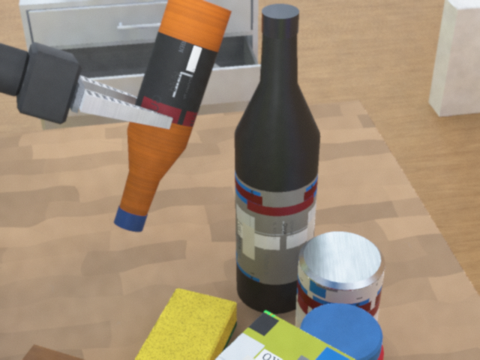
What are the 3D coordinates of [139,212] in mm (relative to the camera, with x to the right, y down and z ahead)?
(-98, 32, 728)

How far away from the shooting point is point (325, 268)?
0.629 metres

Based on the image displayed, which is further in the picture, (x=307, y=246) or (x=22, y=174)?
(x=22, y=174)

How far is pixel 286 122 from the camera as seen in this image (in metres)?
0.623

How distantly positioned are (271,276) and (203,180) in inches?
9.62

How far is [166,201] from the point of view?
2.914 ft

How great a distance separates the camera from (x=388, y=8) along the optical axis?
3.675 metres

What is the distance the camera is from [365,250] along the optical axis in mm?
648

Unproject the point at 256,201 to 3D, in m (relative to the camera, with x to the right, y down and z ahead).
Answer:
(0.014, 0.019, 0.662)

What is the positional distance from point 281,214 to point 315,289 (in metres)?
0.077

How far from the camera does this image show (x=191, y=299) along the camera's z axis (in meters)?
0.710

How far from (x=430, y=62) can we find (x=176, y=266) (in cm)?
263.0

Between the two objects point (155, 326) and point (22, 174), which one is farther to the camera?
point (22, 174)

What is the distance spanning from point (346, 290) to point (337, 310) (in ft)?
0.082

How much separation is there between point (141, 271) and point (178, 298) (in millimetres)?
91

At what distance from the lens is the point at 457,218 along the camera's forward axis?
2.334m

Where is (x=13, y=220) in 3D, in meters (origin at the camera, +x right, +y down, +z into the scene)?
(-0.260, 0.047, 0.860)

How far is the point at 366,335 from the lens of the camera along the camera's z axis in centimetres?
57.3

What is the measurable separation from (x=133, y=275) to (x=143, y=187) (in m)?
0.114

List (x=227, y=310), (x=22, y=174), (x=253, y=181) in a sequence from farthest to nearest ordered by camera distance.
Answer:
(x=22, y=174) > (x=227, y=310) > (x=253, y=181)

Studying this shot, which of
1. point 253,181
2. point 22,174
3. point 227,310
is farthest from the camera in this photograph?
point 22,174

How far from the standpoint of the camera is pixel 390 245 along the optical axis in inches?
32.28
